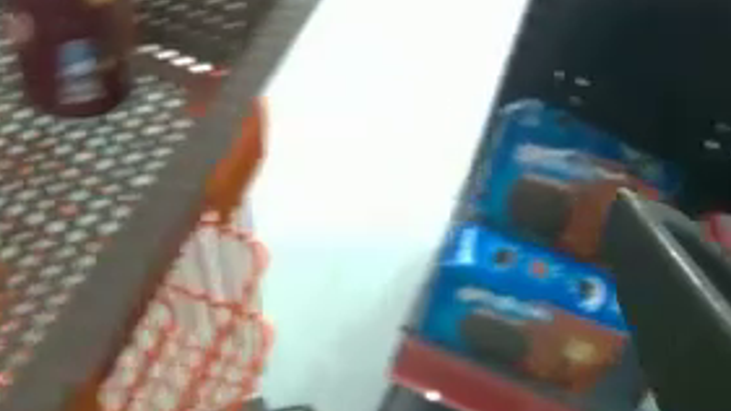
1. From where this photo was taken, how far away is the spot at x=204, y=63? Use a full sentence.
In camera coordinates, the spot at x=204, y=63 has a depth of 458 mm.
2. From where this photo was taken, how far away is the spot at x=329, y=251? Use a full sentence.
In camera coordinates, the spot at x=329, y=251 has a depth of 1382 mm.
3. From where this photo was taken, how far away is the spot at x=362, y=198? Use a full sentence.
In camera coordinates, the spot at x=362, y=198 has a depth of 1445 mm.
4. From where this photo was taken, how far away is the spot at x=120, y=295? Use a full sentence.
In camera coordinates, the spot at x=120, y=295 has a depth of 289 mm.
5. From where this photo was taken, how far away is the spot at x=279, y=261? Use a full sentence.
In camera coordinates, the spot at x=279, y=261 has a depth of 1347 mm.
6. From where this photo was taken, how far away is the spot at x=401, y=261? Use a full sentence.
In camera coordinates, the spot at x=401, y=261 has a depth of 1392 mm.
